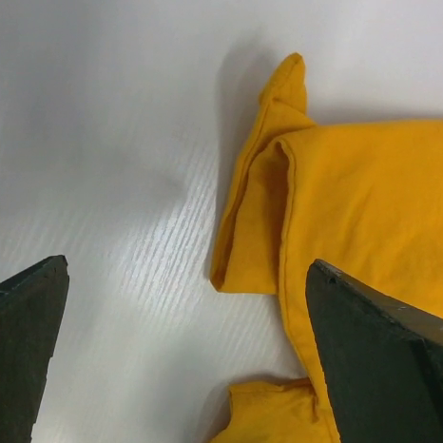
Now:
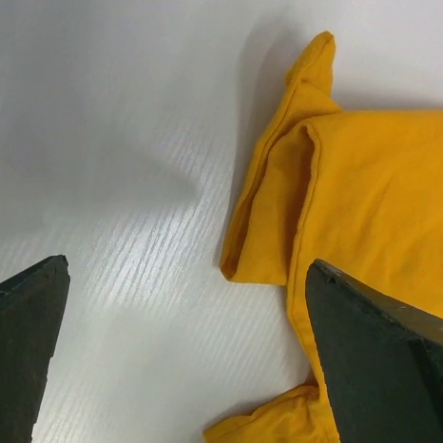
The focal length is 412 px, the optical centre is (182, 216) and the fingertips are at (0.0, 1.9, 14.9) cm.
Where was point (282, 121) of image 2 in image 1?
[258, 138]
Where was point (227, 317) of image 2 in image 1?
[220, 324]
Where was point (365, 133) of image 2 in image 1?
[344, 145]
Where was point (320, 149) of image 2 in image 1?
[295, 163]
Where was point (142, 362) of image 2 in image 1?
[138, 365]
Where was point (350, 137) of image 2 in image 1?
[325, 150]
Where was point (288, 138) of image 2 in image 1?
[265, 154]
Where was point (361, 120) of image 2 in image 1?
[336, 133]
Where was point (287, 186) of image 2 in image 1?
[269, 199]
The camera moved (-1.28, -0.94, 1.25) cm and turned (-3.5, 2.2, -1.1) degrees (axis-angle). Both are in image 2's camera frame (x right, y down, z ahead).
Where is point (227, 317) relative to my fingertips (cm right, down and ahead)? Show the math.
In image 1: (220, 324)
Lens distortion: small
Corrected for the turn = (220, 324) rotated by (3.5, -2.2, 1.1) degrees = (202, 298)
Shift in x = 202 - 227 = -25 px
Pixels from centre = 202 - 182 = 20 px
Depth = (focal length * move right - pixels from centre * move ahead) / shift = (412 * (-1.28) - 20 * 1.25) / (-25) = (-527.36 - 25) / (-25) = -552.36 / (-25) = 22.1 cm
Right of the camera = (x - centre x) * depth / focal length = (227 - 182) * 22.1 / 412 = 2.4 cm
Down from the camera = (y - centre y) * depth / focal length = (317 - 216) * 22.1 / 412 = 5.4 cm
Offset = (right, down, depth) - fingertips = (2.4, 5.4, 22.1) - (0.0, 1.9, 14.9) = (2.4, 3.5, 7.2) cm
Would the fingertips close on that exact spot? no
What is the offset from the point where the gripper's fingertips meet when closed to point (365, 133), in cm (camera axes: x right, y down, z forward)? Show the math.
In image 1: (344, 145)
Lens distortion: small
Corrected for the turn = (344, 145) rotated by (3.5, -2.2, 1.1) degrees = (329, 123)
Shift in x = 329 - 365 = -36 px
Pixels from centre = 329 - 182 = 147 px
Depth = (focal length * move right - pixels from centre * move ahead) / shift = (412 * (-1.28) - 147 * 1.25) / (-36) = (-527.36 - 183.75) / (-36) = -711.11 / (-36) = 19.8 cm
Right of the camera = (x - centre x) * depth / focal length = (365 - 182) * 19.8 / 412 = 8.8 cm
Down from the camera = (y - centre y) * depth / focal length = (133 - 216) * 19.8 / 412 = -4.0 cm
Offset = (right, down, depth) - fingertips = (8.8, -4.0, 19.8) - (0.0, 1.9, 14.9) = (8.8, -5.9, 4.9) cm
Would the fingertips close on that exact spot? no
